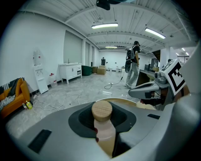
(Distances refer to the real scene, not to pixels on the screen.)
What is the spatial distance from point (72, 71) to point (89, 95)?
1.447 meters

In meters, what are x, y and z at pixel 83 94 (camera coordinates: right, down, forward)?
(-0.465, 0.443, 1.220)

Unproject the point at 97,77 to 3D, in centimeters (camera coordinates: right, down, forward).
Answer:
(-20.4, -11.8, 306.4)

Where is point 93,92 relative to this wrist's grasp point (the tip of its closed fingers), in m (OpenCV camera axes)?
(-0.233, 0.355, 1.265)

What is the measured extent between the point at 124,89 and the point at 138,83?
0.546 meters

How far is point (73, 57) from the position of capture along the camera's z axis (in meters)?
2.544

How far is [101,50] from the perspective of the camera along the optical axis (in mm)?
5504

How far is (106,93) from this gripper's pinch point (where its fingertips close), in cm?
133.6

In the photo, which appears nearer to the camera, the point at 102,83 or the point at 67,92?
the point at 67,92

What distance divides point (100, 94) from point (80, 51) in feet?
10.985

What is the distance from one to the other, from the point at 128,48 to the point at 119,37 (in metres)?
2.456

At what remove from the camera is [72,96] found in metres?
1.106

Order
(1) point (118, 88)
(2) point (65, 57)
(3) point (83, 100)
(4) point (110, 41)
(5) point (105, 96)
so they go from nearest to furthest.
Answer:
1. (3) point (83, 100)
2. (5) point (105, 96)
3. (1) point (118, 88)
4. (2) point (65, 57)
5. (4) point (110, 41)

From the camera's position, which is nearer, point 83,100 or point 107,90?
point 83,100

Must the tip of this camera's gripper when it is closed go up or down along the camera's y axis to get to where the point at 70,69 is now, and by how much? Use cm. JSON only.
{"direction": "up", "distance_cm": 45.4}

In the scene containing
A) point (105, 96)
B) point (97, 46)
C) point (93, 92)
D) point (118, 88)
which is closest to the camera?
point (105, 96)

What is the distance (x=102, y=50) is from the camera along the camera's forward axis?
545.5 centimetres

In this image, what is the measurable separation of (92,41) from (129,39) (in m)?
3.157

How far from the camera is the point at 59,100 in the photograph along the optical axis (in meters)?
0.877

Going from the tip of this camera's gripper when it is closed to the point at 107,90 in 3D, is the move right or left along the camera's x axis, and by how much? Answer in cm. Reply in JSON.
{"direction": "right", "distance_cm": 23.1}

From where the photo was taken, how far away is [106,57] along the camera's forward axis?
5.550 meters

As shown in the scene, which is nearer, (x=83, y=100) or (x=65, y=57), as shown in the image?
(x=83, y=100)

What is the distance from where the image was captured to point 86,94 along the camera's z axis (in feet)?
4.122

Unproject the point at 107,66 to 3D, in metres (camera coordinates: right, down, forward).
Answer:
(0.910, -1.535, 5.813)

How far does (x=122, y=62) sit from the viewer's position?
513.7 centimetres

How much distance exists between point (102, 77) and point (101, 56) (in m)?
3.924

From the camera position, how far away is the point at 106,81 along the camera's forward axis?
2259 millimetres
